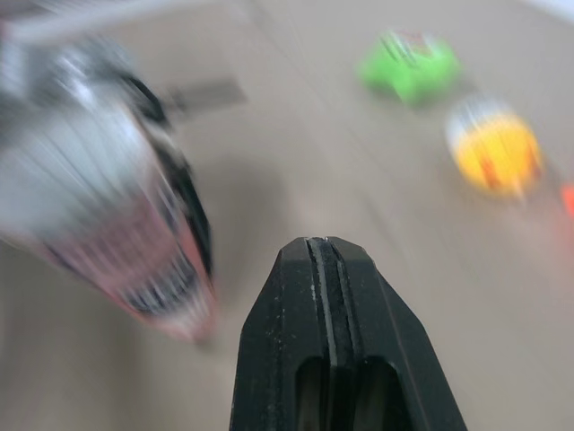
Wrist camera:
Question: Is the surface at (282,272) at less than 4.3 centimeters from the camera?
Answer: no

Question: Is the surface at (350,303) at less than 10 centimeters from the camera?
Answer: yes

Question: Is the surface at (365,211) at less than 18 centimeters from the camera?
Answer: no

